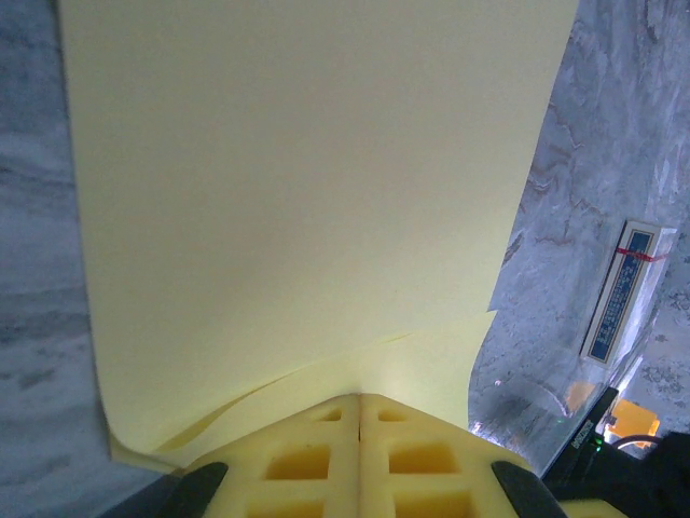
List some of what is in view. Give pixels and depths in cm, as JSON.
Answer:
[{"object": "small printed card", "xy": [629, 289], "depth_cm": 24.2}]

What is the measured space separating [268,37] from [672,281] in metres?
0.67

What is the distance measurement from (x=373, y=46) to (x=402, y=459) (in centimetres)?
6.7

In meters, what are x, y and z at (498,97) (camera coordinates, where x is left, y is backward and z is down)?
(-0.035, -0.098, -0.038)

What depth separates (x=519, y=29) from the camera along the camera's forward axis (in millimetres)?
95

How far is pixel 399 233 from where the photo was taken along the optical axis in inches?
3.39

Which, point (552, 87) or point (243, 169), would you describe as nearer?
point (243, 169)

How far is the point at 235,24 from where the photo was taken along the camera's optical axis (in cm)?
4.9

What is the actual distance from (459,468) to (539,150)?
0.318 feet

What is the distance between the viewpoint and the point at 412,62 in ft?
0.24

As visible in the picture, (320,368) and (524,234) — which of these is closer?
(320,368)

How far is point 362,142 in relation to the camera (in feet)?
0.23

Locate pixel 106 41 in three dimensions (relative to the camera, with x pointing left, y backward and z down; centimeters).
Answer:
(2.4, -4.1, -2.1)

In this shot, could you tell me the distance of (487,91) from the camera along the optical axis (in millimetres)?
94

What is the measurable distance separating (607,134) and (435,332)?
12.0cm

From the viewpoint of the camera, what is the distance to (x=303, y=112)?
2.38 inches

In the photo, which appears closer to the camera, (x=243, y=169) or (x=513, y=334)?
(x=243, y=169)

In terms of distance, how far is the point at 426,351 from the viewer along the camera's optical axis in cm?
11.0
